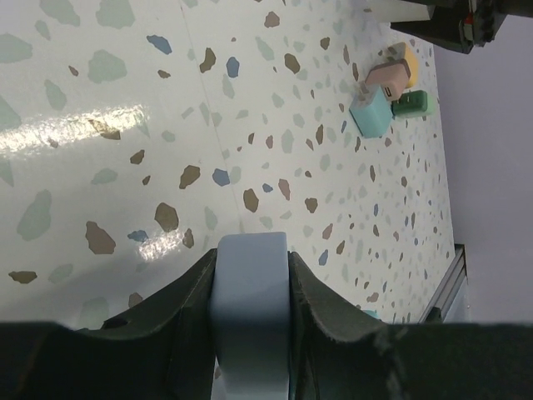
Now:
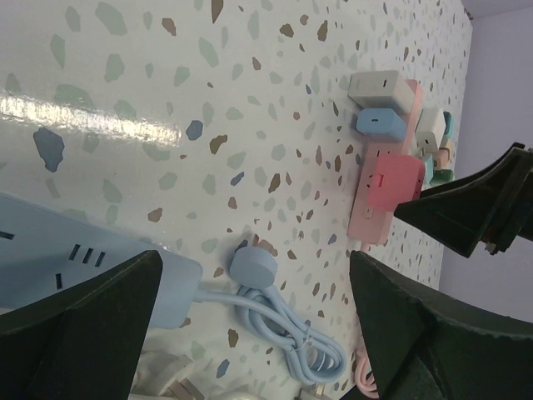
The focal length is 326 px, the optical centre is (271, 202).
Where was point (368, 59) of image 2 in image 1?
out of view
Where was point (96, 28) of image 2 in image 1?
out of view
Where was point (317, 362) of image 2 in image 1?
out of view
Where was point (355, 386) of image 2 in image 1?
out of view
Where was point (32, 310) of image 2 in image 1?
on the gripper
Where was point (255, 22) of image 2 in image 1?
out of view
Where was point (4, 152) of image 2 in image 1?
out of view
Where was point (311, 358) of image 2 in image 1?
out of view
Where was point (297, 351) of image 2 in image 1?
out of view
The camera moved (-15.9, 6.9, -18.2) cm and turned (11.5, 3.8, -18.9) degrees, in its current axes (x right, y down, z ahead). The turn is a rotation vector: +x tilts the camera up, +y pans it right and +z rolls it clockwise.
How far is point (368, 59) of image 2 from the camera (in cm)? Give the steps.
Same point in image 1: out of view, so can't triangulate
Depth by eye ~ 40.0 cm
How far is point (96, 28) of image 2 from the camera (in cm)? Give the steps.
Same point in image 1: out of view, so can't triangulate
Depth by eye ~ 17.1 cm
